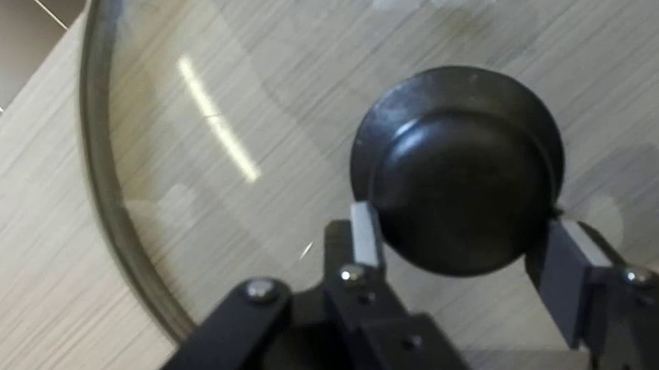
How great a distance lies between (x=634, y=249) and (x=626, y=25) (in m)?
0.076

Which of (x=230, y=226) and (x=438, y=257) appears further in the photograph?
(x=230, y=226)

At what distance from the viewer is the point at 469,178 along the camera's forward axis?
15.0cm

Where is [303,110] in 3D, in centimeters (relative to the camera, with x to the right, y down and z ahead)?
(-0.9, -2.5, 20.5)

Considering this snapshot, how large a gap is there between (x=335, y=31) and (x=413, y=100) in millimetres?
51

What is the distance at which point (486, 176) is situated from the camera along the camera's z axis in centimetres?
14.9

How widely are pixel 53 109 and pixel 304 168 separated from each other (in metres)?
0.094

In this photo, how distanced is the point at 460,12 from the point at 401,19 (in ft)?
0.061

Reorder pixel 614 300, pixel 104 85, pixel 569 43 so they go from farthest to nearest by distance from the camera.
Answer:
pixel 104 85, pixel 569 43, pixel 614 300

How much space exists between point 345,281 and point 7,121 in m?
0.163

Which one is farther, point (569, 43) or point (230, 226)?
point (230, 226)

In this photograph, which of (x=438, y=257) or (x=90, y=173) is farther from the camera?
(x=90, y=173)

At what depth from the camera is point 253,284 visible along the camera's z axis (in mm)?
120

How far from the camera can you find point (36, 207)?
234 mm

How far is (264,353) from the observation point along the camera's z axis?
10.7 cm

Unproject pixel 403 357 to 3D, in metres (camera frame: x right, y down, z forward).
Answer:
(0.012, 0.027, 0.095)

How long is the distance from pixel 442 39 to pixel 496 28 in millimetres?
17

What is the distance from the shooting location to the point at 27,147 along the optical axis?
0.227 m

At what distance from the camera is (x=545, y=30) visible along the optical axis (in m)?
0.187

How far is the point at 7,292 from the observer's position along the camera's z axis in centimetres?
24.7

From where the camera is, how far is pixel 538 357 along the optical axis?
22.3cm

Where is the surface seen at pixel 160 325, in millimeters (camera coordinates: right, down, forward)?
(-64, 53, 229)

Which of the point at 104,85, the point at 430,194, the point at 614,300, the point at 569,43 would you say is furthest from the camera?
the point at 104,85
